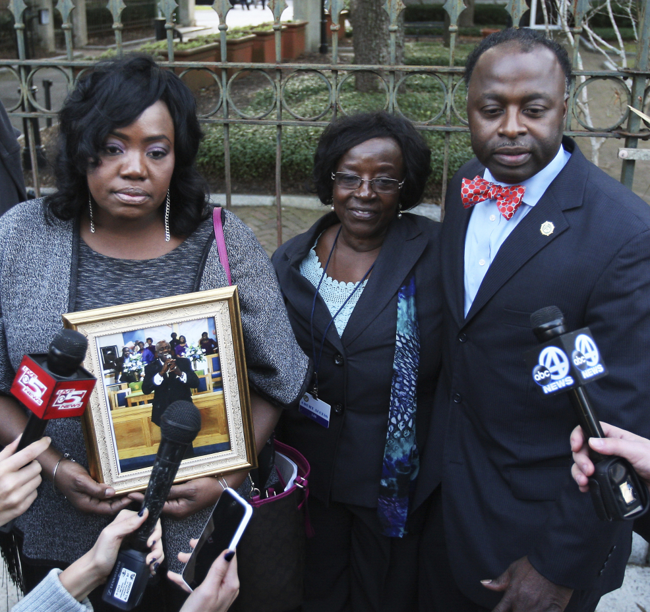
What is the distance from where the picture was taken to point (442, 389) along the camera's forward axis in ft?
7.80

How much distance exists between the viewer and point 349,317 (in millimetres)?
2543

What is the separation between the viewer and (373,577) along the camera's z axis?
2634mm

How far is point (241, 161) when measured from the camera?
30.3ft

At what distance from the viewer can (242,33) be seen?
1330cm

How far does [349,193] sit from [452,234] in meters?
0.50

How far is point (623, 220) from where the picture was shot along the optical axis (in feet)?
5.99

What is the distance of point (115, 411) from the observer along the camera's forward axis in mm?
1876

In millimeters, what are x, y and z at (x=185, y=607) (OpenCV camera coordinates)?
(-315, 680, 1491)

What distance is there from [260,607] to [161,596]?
34 centimetres

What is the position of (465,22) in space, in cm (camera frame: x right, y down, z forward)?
(515, -1041, 2419)

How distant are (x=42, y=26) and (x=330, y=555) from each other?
2653cm

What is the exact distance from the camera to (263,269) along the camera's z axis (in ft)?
7.02

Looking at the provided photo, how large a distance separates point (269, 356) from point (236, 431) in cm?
25

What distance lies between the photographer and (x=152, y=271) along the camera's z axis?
2026 mm

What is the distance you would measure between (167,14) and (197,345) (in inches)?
75.2

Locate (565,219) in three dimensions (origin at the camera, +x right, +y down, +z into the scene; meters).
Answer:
(0.70, -0.25, 1.93)

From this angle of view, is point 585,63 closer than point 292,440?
No

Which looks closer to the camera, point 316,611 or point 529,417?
point 529,417

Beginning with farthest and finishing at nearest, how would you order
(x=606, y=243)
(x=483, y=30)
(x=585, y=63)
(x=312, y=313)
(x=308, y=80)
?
1. (x=483, y=30)
2. (x=585, y=63)
3. (x=308, y=80)
4. (x=312, y=313)
5. (x=606, y=243)

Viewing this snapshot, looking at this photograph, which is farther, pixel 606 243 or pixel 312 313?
pixel 312 313

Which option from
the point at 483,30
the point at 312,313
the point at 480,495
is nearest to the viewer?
the point at 480,495

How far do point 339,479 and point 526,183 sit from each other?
1.30 metres
